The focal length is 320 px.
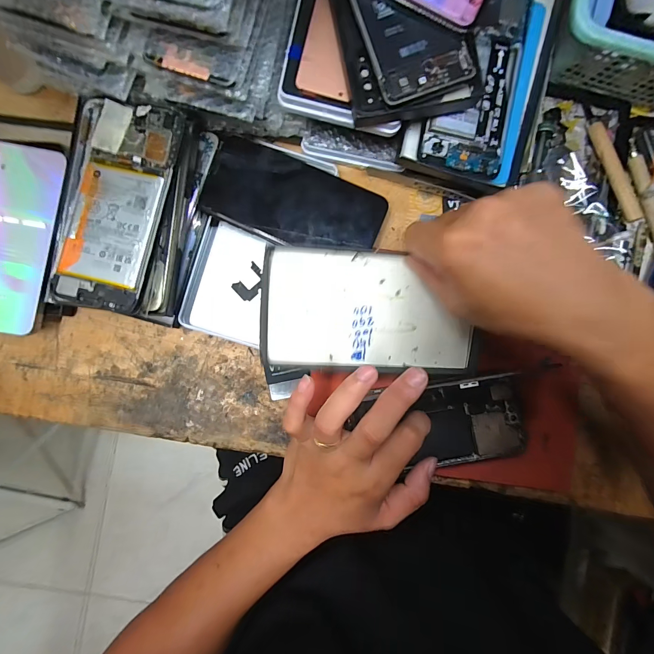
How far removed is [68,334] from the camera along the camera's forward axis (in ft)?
0.97

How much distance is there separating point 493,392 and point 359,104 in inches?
10.58

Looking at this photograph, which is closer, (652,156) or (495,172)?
(495,172)

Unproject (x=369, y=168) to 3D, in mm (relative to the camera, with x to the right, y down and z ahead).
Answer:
(40, -150, 304)

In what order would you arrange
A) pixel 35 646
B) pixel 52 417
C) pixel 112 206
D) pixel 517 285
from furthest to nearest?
1. pixel 35 646
2. pixel 52 417
3. pixel 112 206
4. pixel 517 285

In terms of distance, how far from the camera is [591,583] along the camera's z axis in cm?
47.5

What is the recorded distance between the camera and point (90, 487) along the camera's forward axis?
0.95m

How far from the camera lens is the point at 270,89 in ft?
0.86

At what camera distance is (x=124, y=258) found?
0.831 ft

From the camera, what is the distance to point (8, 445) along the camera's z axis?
0.99 metres

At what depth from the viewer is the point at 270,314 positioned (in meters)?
0.28

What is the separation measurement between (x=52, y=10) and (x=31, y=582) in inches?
51.52

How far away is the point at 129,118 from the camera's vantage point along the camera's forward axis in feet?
0.84

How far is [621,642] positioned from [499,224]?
563 millimetres

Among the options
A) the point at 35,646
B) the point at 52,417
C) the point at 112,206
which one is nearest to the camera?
the point at 112,206

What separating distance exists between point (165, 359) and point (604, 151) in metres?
0.45

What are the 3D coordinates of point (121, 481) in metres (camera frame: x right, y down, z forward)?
(-0.622, 0.467, 0.978)

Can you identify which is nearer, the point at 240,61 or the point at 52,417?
the point at 240,61

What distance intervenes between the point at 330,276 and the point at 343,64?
160mm

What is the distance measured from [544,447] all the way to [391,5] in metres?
0.39

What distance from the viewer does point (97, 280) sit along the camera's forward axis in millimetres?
253

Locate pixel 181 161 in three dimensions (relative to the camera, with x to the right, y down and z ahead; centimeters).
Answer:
(-11.9, -13.6, 26.4)

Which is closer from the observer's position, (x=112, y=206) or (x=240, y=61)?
(x=240, y=61)
